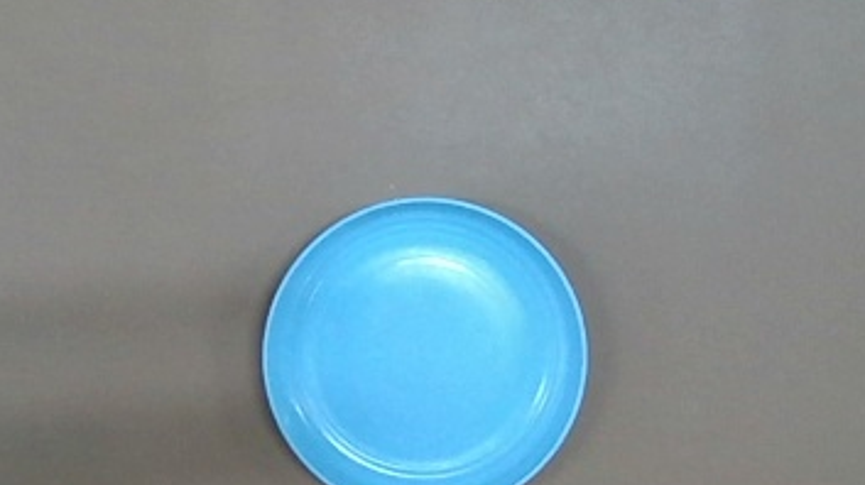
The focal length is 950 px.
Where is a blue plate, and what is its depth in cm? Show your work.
Pixel: (425, 353)
Edges: (260, 357), (586, 357)
Span in pixels = 586 − 260 = 326 px
True span ≈ 20.0 cm
Distance = focal length × true span ÷ span in pixels = 950 × 20.0 ÷ 326 = 58.3 cm
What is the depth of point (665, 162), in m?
0.591
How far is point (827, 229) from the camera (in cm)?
59.2
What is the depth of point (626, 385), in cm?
60.2
